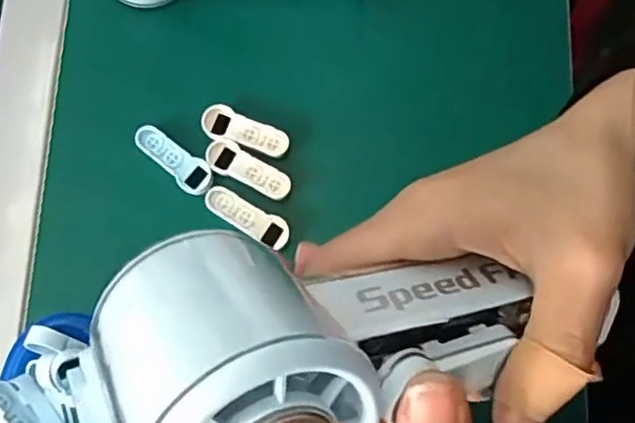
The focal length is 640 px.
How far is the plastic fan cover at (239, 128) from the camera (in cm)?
35.9
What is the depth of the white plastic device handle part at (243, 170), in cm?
35.6
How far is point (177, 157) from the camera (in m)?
0.356
